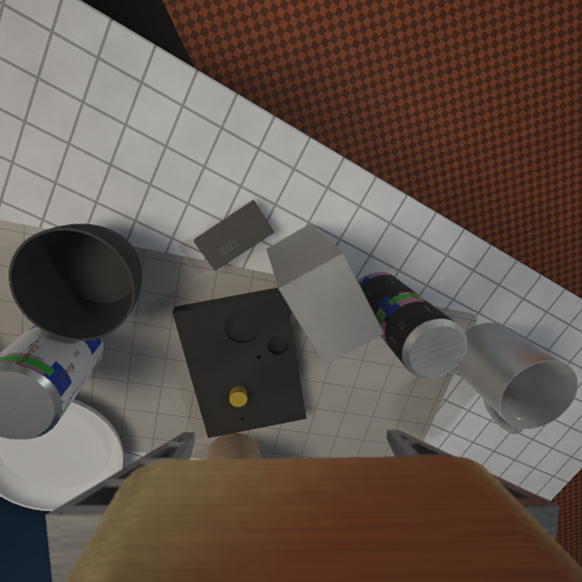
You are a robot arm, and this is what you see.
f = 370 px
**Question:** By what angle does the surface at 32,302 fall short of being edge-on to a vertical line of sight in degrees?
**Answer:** about 3 deg

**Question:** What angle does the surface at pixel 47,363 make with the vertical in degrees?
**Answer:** about 0 deg

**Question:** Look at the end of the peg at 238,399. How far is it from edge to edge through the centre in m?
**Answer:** about 0.020 meters

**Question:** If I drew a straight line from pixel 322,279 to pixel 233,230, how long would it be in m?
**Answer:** about 0.130 meters

